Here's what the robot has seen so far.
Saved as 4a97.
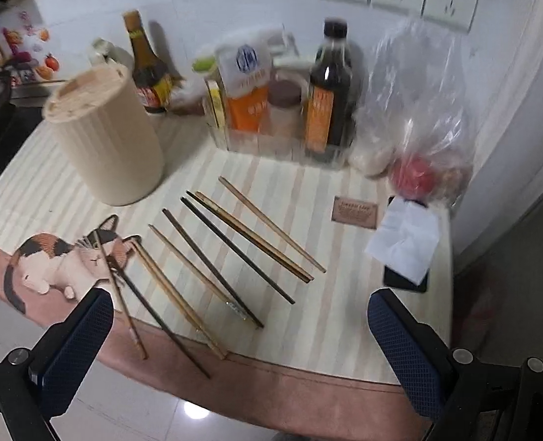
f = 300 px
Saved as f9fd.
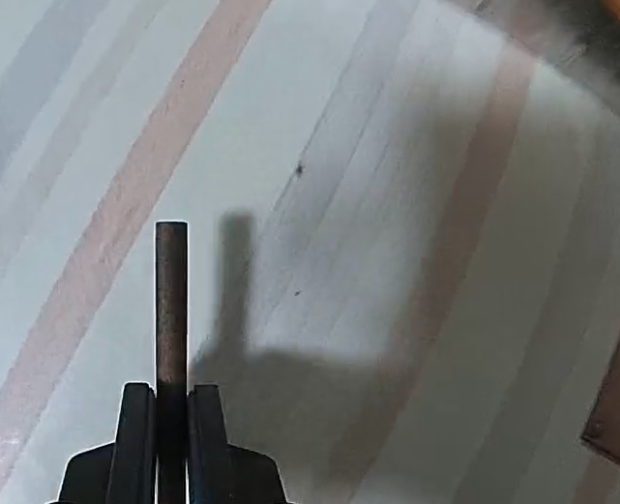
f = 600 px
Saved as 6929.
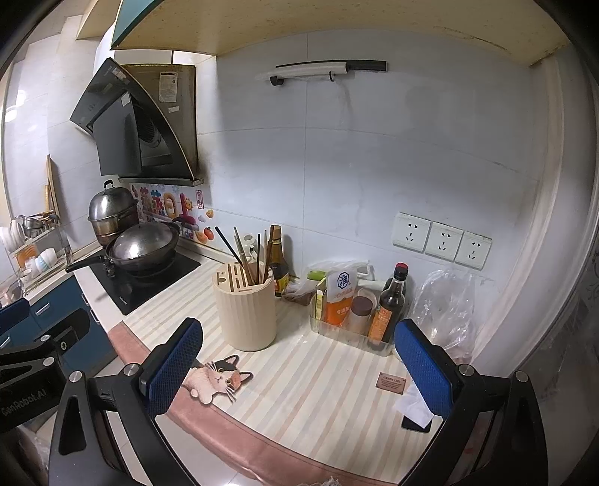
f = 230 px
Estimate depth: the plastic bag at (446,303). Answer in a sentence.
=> The plastic bag at (446,303) appears at a camera distance of 18.1in.
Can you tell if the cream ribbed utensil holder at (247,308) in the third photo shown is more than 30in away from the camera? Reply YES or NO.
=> NO
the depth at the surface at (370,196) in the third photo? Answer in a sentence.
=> From the lens, the surface at (370,196) in the third photo is about 21.5in away.
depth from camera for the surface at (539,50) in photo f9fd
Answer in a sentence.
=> Seen from the camera, the surface at (539,50) in photo f9fd lies at a depth of 6.4in.
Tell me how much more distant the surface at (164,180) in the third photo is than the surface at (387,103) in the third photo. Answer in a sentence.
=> Taking the surface at (387,103) in the third photo as the reference, the surface at (164,180) in the third photo is farther away by 14.6in.
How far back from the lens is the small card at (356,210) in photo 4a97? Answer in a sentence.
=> Measured from the camera, the small card at (356,210) in photo 4a97 is 18.8in away.
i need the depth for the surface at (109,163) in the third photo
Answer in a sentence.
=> The surface at (109,163) in the third photo appears at a camera distance of 29.2in.
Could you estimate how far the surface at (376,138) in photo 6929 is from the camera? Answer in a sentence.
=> The z-distance from the camera to the surface at (376,138) in photo 6929 is 18.5in.
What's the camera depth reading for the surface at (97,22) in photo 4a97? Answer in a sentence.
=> Relative to the camera, the surface at (97,22) in photo 4a97 sits at a depth of 18.9in.
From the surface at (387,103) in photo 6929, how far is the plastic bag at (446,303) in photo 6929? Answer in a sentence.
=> The distance separating the surface at (387,103) in photo 6929 and the plastic bag at (446,303) in photo 6929 is roughly 19.2in.
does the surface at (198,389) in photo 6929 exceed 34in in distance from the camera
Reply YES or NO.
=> NO
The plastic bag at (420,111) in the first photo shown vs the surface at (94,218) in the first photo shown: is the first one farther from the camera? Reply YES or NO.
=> NO
